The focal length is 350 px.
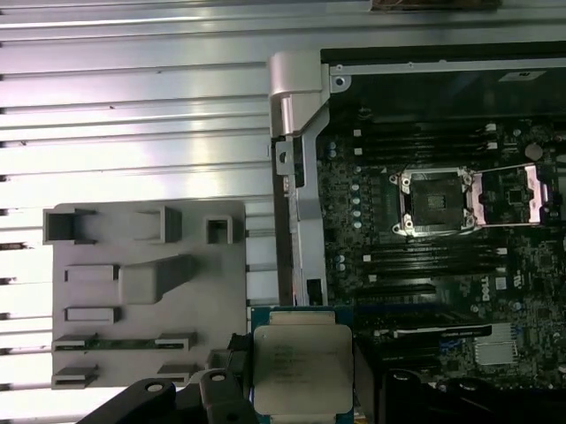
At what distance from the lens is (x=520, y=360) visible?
15.18 inches

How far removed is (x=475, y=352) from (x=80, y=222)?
466 mm

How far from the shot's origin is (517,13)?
42.1cm

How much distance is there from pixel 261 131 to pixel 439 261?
0.250 meters

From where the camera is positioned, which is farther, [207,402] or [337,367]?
[337,367]

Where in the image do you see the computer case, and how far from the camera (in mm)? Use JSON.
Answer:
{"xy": [296, 132], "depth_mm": 249}

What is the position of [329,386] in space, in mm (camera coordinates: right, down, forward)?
(19, 71, 145)

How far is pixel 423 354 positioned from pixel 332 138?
10.19 inches

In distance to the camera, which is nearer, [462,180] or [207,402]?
[207,402]

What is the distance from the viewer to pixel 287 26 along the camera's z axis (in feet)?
1.362

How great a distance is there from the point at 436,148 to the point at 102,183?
0.385 m

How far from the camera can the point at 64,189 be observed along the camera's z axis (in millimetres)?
402

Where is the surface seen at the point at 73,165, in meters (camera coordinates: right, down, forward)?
(-0.244, -0.059, 0.404)

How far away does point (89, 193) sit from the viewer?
0.402 metres

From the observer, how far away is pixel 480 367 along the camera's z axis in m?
0.383

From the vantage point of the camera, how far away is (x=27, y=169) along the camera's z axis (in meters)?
0.403

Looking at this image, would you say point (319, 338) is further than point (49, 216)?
No

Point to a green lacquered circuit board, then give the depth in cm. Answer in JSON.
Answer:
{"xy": [371, 222], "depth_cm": 38.8}

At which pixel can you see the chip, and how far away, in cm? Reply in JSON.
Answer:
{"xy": [302, 369], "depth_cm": 14.5}

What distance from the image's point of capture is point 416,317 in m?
0.353
